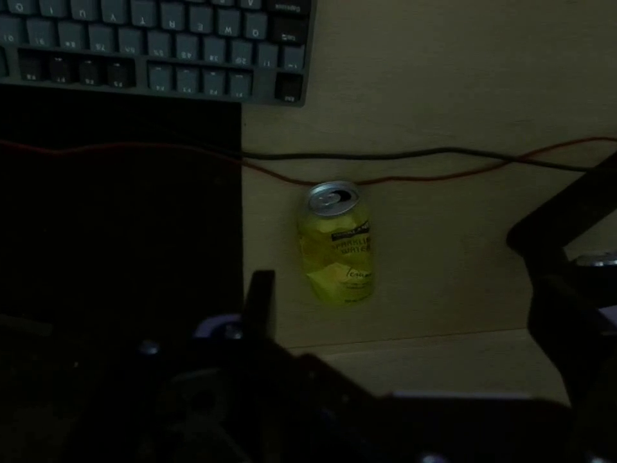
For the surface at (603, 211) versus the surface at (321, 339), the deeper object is the surface at (321, 339).
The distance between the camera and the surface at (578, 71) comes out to 42.5cm.
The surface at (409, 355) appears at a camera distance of 62.9cm.
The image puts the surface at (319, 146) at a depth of 43.4cm.
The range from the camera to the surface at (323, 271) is 46.5cm.
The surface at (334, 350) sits 60.8cm from the camera.
